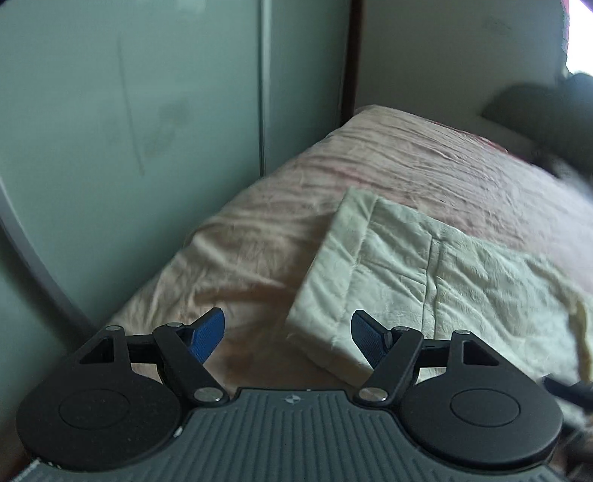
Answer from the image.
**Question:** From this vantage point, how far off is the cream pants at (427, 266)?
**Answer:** 25.0 centimetres

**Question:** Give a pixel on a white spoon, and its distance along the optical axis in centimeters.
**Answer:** I can't see the white spoon here.

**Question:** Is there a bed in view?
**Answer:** yes

